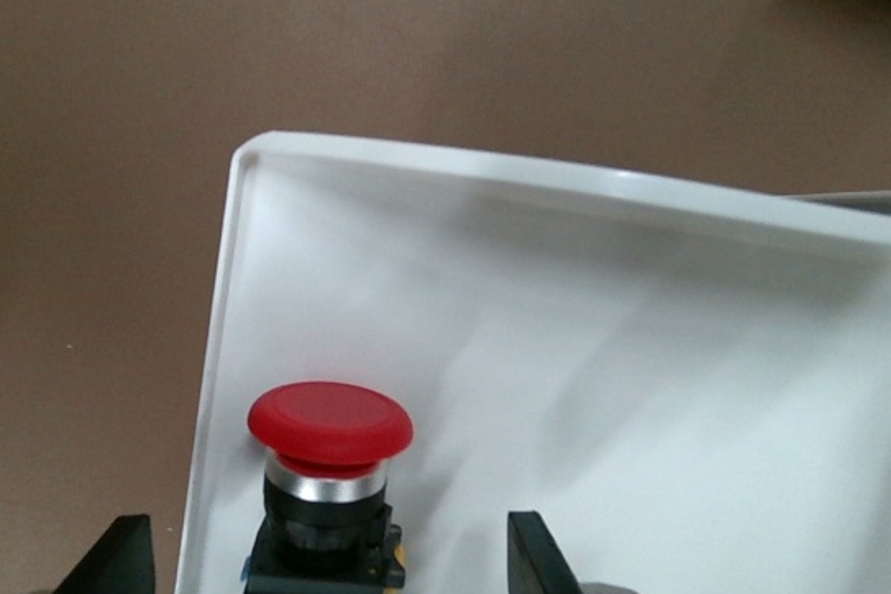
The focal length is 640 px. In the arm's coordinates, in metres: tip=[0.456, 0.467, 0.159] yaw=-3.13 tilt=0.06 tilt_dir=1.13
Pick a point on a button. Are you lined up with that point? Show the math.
Button: at (327, 509)
Where the gripper would land: (329, 527)
Offset right in the image ≈ 0.001 m
Offset up in the image ≈ 0.015 m
Image right, in the arm's axes = (cos(yaw), sin(yaw)) = (cos(-3.13), sin(-3.13)) = (-1.000, -0.012)
Image up, in the arm's axes = (-sin(yaw), cos(yaw)) = (0.012, -1.000)
Move = offset right × image right + offset up × image up = 0.001 × (-1.000, -0.012) + 0.015 × (0.012, -1.000) = (-0.001, -0.015) m
New position = tip + move = (0.456, 0.467) + (-0.001, -0.015) = (0.455, 0.452) m
Length of the move = √((-0.001)² + (-0.015)²) = 0.015 m
Lined up (within 0.02 m)? 0.015 < 0.02, so yes
